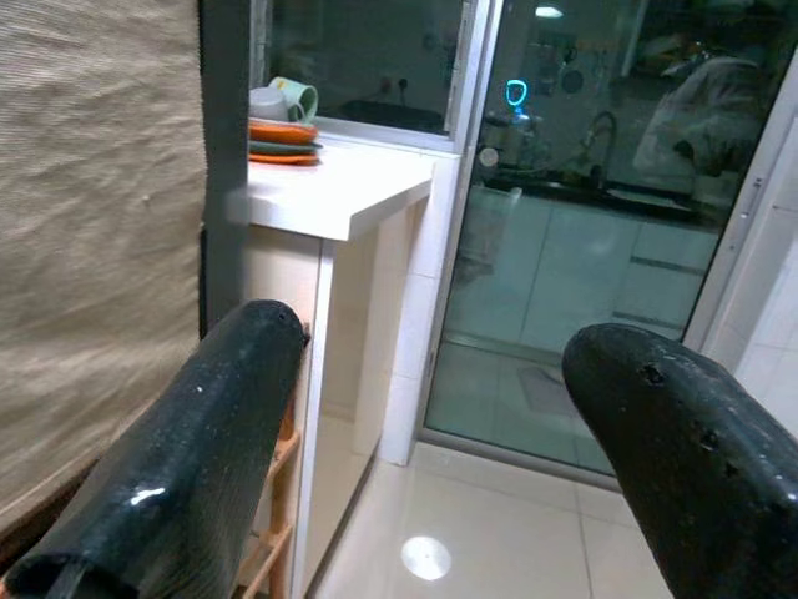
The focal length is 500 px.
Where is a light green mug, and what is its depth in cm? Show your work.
Pixel: (301, 96)
Edge pixels: (288, 114), (297, 83)
Span in the image = sqrt((297 - 288)^2 + (114 - 83)^2) = 32 px
Actual span ≈ 6.3 cm
Depth = focal length * actual span / span in the image = 500 * 6.3 / 32 = 98.4 cm
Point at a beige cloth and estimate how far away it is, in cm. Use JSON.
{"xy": [104, 152], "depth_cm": 30.1}
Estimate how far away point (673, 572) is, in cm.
7.3
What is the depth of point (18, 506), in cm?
29.1
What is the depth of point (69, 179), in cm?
28.2
